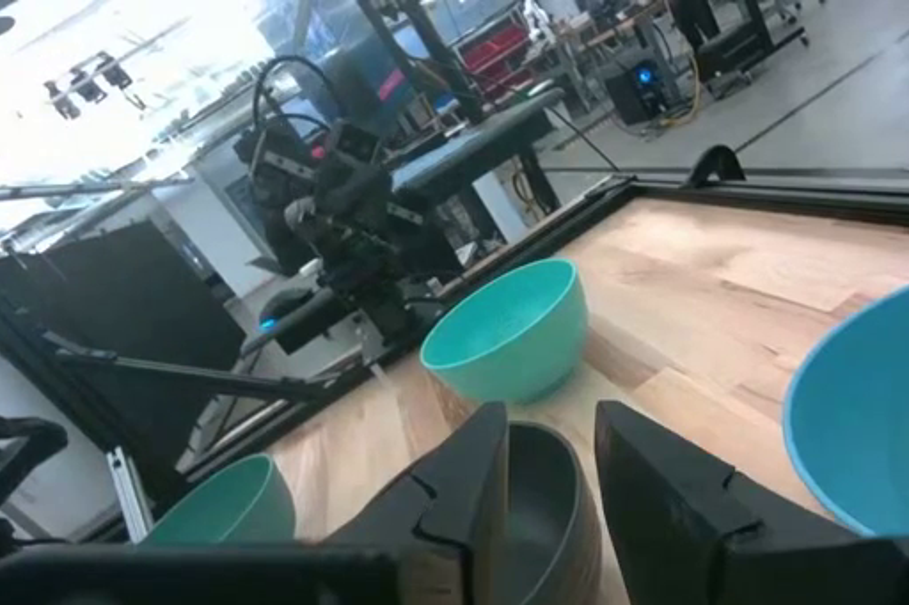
### Judging by the image, how wide do you think the teal-green bowl at (503, 346) is?
0.12 m

### Which sits closer to the camera, the black bowl at (547, 573) or the teal-green bowl at (503, 346), in this frame?
the black bowl

### I'd like to know the distance between the teal-green bowl at (503, 346) and the black bowl at (547, 573).
0.21 m

